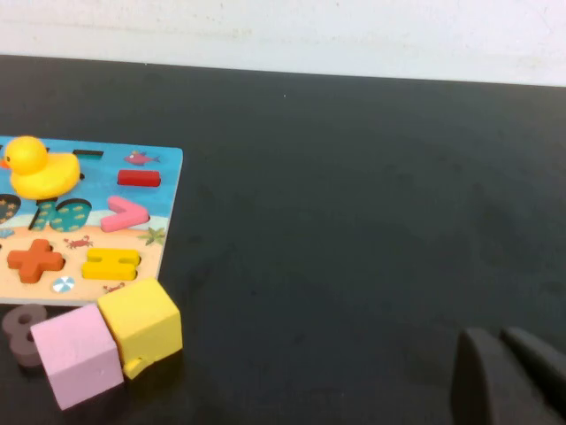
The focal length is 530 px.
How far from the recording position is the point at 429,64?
591 millimetres

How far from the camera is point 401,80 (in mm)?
590

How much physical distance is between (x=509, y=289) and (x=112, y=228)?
0.277 m

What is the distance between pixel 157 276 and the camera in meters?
0.347

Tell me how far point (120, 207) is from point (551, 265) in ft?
1.035

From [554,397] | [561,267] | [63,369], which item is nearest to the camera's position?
[554,397]

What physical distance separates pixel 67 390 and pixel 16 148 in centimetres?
18.0

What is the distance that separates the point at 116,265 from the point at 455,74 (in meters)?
0.441

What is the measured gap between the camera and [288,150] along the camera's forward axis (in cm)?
47.2

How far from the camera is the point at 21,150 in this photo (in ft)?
1.201

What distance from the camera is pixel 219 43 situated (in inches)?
22.13

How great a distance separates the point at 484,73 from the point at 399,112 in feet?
0.458

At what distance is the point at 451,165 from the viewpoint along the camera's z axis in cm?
47.7

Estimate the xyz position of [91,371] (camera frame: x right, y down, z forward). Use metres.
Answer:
(-0.093, 0.077, 0.271)

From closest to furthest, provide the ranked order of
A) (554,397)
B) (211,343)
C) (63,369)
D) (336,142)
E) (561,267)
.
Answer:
(554,397)
(63,369)
(211,343)
(561,267)
(336,142)

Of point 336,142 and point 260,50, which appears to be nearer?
point 336,142

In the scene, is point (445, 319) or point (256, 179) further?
point (256, 179)

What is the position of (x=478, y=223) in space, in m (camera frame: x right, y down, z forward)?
(0.158, 0.004, 0.420)

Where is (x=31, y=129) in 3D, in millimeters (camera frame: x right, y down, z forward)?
(-208, -76, 459)

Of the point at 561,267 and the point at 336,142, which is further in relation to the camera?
the point at 336,142

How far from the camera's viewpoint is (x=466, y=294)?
1.191 ft

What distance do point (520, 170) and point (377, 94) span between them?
16.4 centimetres

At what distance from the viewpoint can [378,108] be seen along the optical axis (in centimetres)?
54.0
